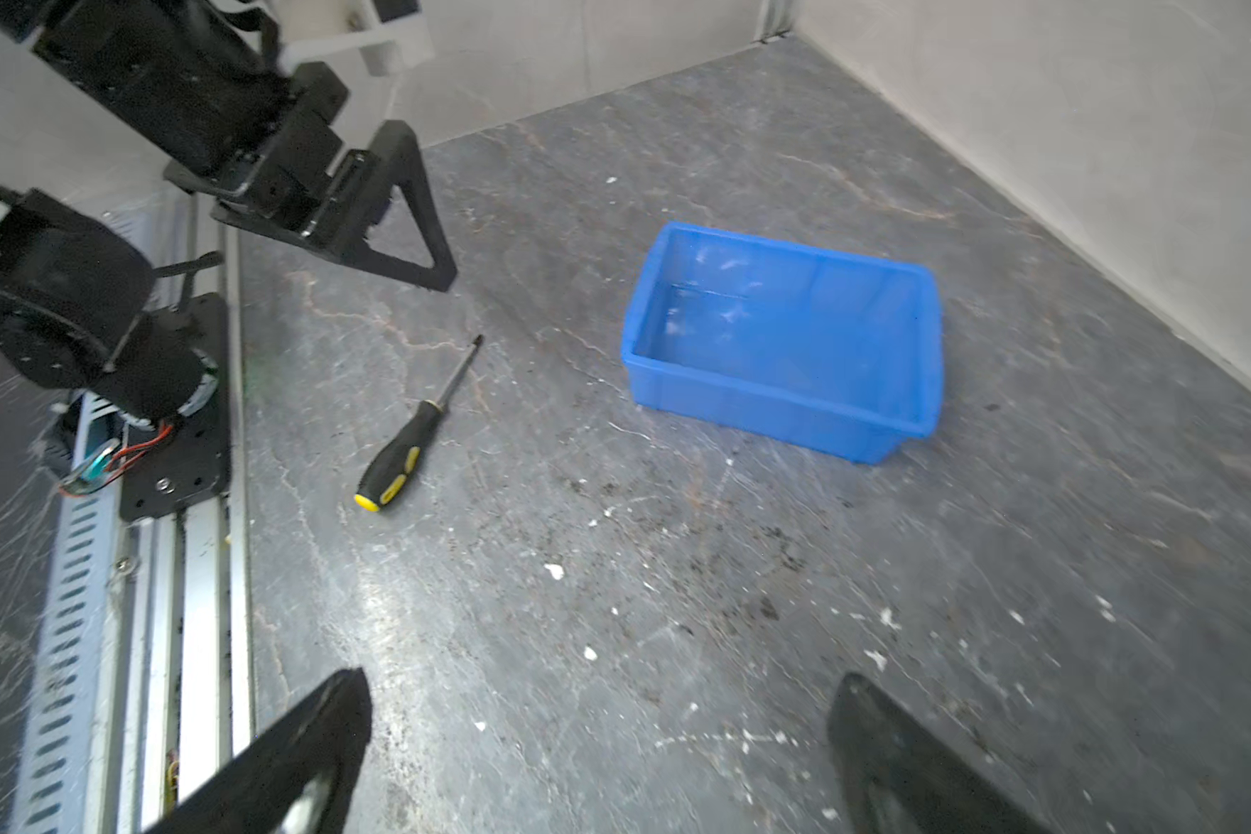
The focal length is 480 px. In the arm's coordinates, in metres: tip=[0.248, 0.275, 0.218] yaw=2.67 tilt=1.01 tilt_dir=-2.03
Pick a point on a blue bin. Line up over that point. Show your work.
Blue bin: pixel (782, 341)
Spot straight below the gripper: (610, 711)
Gap right in the image ≈ 0.142 m
Gap up in the image ≈ 0.241 m
Image right, in the arm's axes = (cos(yaw), sin(yaw)) = (cos(2.67), sin(2.67)) = (-0.891, 0.454)
Image up, in the arm's axes = (-sin(yaw), cos(yaw)) = (-0.454, -0.891)
Move = gap right × image right + gap up × image up = 0.142 × (-0.891, 0.454) + 0.241 × (-0.454, -0.891) = (-0.236, -0.150) m
New position = tip + move = (0.248, 0.275) + (-0.236, -0.150) = (0.012, 0.125) m
Distance to move = √((-0.236)² + (-0.150)²) = 0.280 m
Lined up before moving (within 0.02 m)? 0.280 ≥ 0.02, so no
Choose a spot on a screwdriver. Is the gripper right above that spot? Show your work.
Screwdriver: pixel (394, 462)
Spot straight below the gripper: (610, 711)
Gap right in the image ≈ -0.151 m
Gap up in the image ≈ 0.143 m
Image right, in the arm's axes = (cos(yaw), sin(yaw)) = (cos(2.67), sin(2.67)) = (-0.891, 0.454)
Image up, in the arm's axes = (-sin(yaw), cos(yaw)) = (-0.454, -0.891)
Move = gap right × image right + gap up × image up = -0.151 × (-0.891, 0.454) + 0.143 × (-0.454, -0.891) = (0.070, -0.196) m
New position = tip + move = (0.248, 0.275) + (0.070, -0.196) = (0.318, 0.079) m
Distance to move = √(0.070² + (-0.196)²) = 0.208 m
Lined up (within 0.02 m)? 0.208 ≥ 0.02, so no
